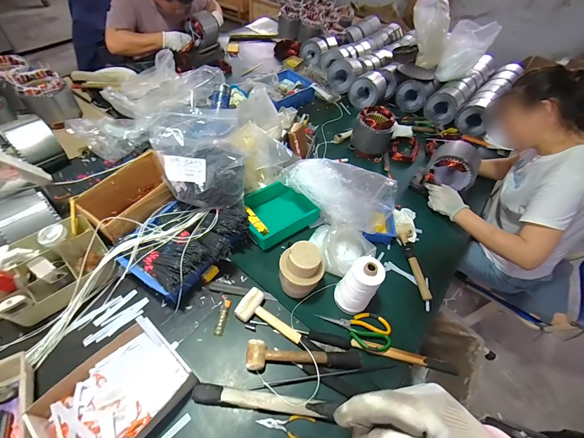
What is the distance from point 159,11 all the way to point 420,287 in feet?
6.03

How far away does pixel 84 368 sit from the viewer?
1.877ft

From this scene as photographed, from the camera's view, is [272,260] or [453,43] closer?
[272,260]

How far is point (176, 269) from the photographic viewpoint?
67.6cm

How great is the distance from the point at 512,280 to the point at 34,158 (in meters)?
1.79

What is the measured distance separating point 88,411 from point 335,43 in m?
2.09

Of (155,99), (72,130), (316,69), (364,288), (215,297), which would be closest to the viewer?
(364,288)

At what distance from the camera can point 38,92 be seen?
101.1 centimetres

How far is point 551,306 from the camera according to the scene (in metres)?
1.18

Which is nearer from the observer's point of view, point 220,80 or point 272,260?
point 272,260

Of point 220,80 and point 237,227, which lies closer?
point 237,227

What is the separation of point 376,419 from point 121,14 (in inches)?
75.95

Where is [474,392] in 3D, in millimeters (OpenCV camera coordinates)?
(621, 591, 964)

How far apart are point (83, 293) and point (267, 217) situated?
52.4 centimetres

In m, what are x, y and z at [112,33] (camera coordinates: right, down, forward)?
(-0.902, -0.929, 1.422)

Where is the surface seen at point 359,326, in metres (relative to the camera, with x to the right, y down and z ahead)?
(0.172, 0.275, 0.725)

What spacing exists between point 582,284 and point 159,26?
8.002 ft

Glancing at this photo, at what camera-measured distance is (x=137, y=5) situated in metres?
1.46

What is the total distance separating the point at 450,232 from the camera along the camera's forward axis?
1.03 meters

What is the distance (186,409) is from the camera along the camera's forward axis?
0.59m

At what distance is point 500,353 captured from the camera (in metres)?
1.59

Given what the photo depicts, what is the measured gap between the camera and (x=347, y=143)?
1247mm

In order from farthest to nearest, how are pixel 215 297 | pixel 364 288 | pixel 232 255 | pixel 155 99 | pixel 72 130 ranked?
1. pixel 155 99
2. pixel 72 130
3. pixel 232 255
4. pixel 215 297
5. pixel 364 288
